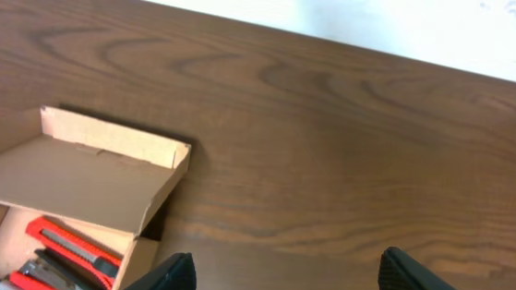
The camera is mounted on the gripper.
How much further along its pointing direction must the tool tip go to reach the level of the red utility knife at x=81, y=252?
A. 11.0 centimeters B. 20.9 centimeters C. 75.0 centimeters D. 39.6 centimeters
B
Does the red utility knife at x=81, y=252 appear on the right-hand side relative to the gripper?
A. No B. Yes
A
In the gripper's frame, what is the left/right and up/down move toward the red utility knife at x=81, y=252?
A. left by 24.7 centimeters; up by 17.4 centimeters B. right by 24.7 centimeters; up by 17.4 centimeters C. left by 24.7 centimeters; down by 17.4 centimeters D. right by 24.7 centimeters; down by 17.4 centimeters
C
